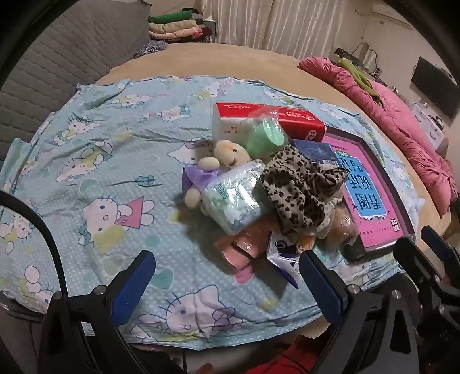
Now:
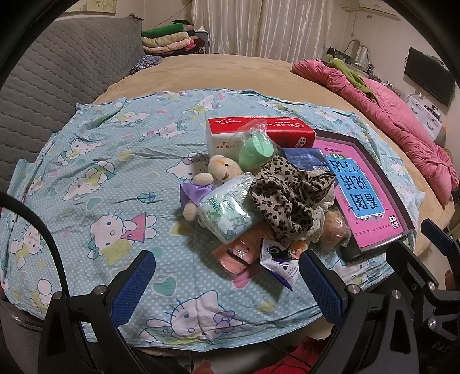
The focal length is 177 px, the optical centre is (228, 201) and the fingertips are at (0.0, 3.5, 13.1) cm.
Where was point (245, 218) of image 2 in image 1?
[254, 208]
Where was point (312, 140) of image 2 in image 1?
[322, 134]
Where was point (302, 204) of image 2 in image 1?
[314, 198]
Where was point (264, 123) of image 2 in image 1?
[276, 111]
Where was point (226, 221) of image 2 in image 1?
[233, 210]
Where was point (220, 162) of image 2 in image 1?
[228, 147]
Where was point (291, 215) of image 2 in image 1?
[304, 208]
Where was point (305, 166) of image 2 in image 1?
[315, 159]
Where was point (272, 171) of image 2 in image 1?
[284, 160]
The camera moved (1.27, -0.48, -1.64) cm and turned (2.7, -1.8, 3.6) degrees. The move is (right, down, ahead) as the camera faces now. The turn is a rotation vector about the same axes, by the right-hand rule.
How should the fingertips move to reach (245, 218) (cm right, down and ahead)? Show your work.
Match in image 1: (254, 208)
Lens distortion: too large to triangulate
Depth by eye ~ 18.2 cm
Right of the camera = (x - centre x) * depth / focal length = (245 - 228) * 18.2 / 177 = 1.7 cm
Down from the camera = (y - centre y) * depth / focal length = (218 - 201) * 18.2 / 177 = 1.7 cm
Offset = (right, down, depth) - fingertips = (1.7, 1.7, 18.2) - (0.0, 3.5, 13.1) = (1.7, -1.8, 5.1) cm
Between the fingers? no
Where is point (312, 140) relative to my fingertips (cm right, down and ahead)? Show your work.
Match in image 1: (322, 134)
Lens distortion: too large to triangulate
Depth by eye ~ 26.3 cm
Right of the camera ~ 14.2 cm
Down from the camera ~ -10.3 cm
Offset = (right, down, depth) - fingertips = (14.2, -10.3, 26.3) - (0.0, 3.5, 13.1) = (14.2, -13.8, 13.2) cm
Between the fingers? no
